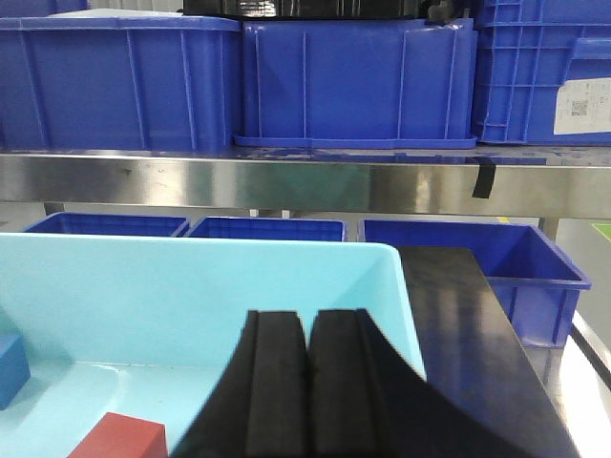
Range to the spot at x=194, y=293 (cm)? It's 33.0 centimetres away.
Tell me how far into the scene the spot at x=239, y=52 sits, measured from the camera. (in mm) I'd estimate 661 millimetres.
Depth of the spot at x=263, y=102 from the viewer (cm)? The camera is 69.5 centimetres from the spot at x=263, y=102.
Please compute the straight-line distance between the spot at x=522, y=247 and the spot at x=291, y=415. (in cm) Straight line: 127.1 centimetres.
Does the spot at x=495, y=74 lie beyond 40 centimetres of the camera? yes
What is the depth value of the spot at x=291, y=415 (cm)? Roughly 7.8 centimetres from the viewpoint.
